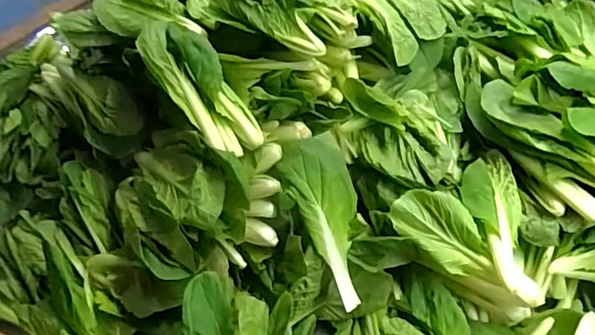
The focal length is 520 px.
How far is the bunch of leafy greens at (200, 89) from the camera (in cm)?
49.6
